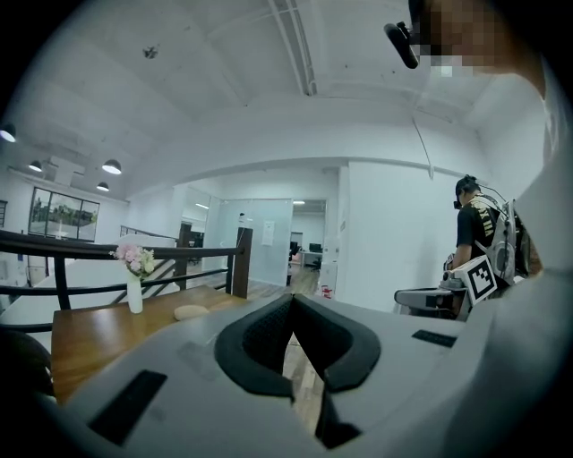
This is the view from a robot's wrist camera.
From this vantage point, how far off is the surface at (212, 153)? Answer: The depth is 190.9cm.
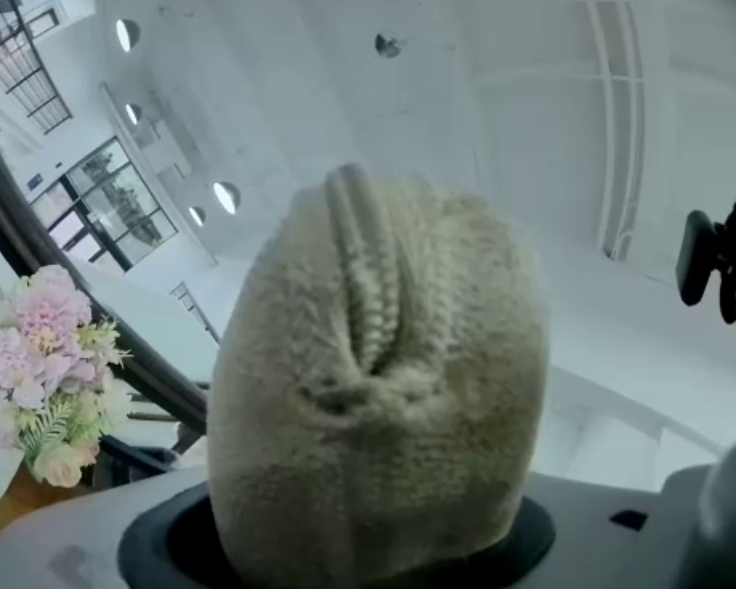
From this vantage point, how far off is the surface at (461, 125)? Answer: The depth is 199.9cm.
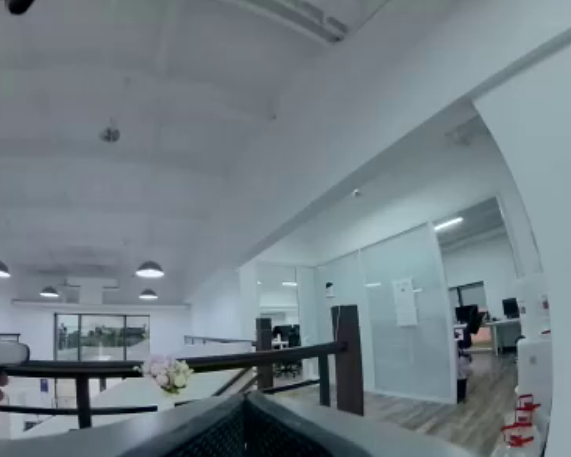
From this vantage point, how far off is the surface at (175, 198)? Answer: The depth is 401.2cm.
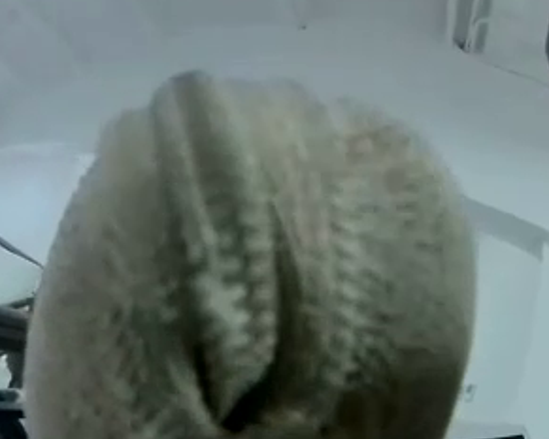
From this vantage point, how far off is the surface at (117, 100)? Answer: The depth is 238.3cm.
